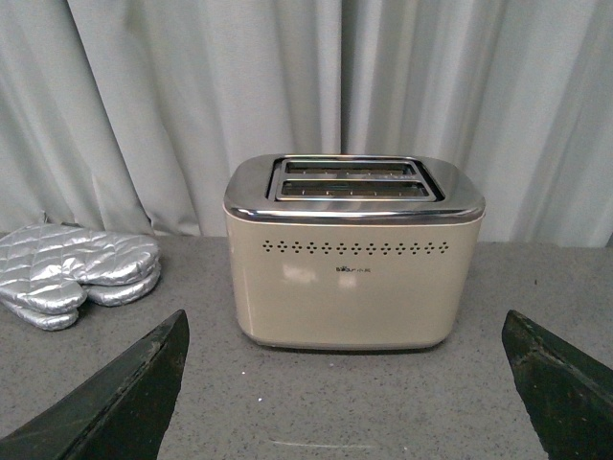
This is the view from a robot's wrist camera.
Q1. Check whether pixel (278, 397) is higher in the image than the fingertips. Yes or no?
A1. No.

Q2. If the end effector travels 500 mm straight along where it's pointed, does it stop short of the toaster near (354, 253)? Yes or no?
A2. No.

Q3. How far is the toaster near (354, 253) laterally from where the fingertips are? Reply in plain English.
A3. For the toaster near (354, 253): 35 mm to the right.

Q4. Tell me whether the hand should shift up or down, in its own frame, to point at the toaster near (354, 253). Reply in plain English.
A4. In the gripper's own frame, pointing straight at the toaster near (354, 253) requires the gripper to move down.

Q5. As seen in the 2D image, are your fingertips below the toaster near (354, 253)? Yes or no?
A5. Yes.

